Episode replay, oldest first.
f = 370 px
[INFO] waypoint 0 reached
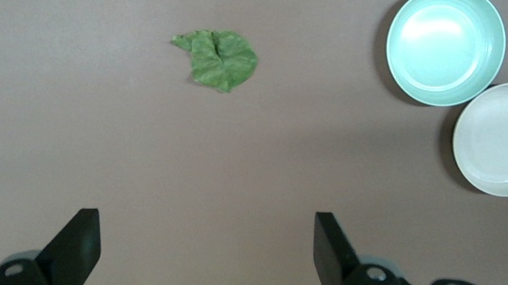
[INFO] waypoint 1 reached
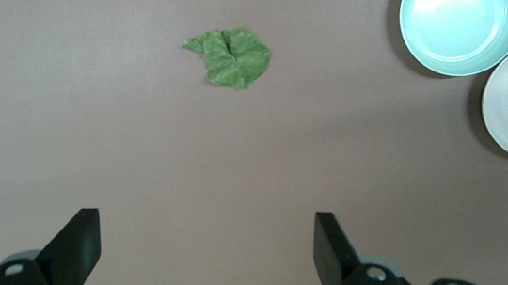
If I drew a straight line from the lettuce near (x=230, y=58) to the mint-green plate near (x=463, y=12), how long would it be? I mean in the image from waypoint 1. 39.2 cm
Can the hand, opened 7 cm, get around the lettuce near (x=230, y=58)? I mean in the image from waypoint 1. no
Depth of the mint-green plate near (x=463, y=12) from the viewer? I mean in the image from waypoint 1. 59.6 cm
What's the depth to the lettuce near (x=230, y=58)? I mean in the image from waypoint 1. 60.7 cm
